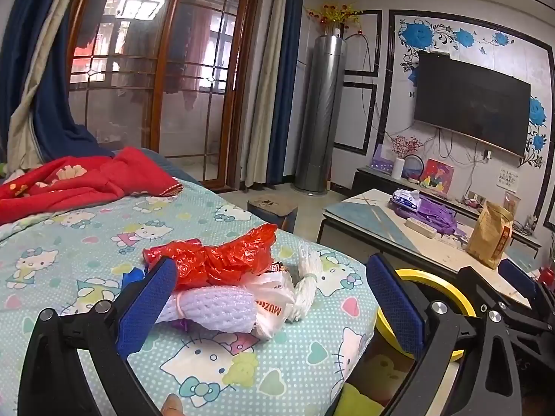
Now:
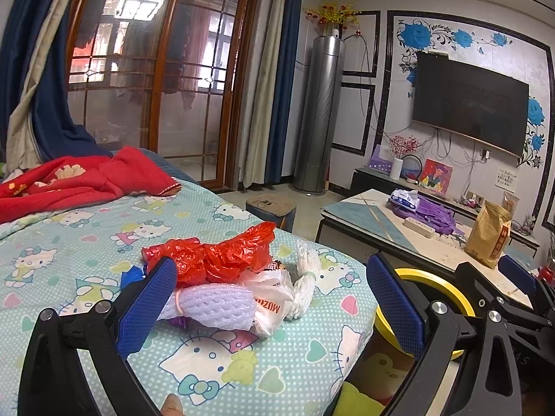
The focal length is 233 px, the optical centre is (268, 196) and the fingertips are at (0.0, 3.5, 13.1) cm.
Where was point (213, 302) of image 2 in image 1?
[214, 305]
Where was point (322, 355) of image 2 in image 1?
[323, 357]
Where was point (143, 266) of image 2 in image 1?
[145, 267]
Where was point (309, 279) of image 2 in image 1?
[311, 281]
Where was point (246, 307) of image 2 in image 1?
[248, 310]
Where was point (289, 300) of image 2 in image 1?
[290, 302]
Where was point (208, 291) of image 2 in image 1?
[209, 294]
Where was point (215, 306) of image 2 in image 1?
[216, 309]
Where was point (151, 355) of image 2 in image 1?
[152, 357]
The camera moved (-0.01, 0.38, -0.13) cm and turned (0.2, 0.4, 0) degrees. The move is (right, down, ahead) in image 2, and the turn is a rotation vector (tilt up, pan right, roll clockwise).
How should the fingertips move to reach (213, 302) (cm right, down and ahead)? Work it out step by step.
Same point in image 1: (214, 305)
Lens distortion: too large to triangulate
Depth ≈ 18.9 cm
Right of the camera ≈ -4.9 cm
Down from the camera ≈ 9.5 cm
From the fingertips = (right, down, depth) − fingertips = (-4.9, 9.5, 18.9) − (0.0, 3.5, 13.1) = (-4.9, 6.0, 5.8) cm
Would closing now pinch that exact spot? no
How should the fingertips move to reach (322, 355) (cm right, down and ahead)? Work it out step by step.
Same point in image 1: (323, 357)
Lens distortion: too large to triangulate
Depth ≈ 21.3 cm
Right of the camera ≈ 6.1 cm
Down from the camera ≈ 18.0 cm
From the fingertips = (right, down, depth) − fingertips = (6.1, 18.0, 21.3) − (0.0, 3.5, 13.1) = (6.1, 14.5, 8.2) cm
Would closing now pinch that exact spot? no
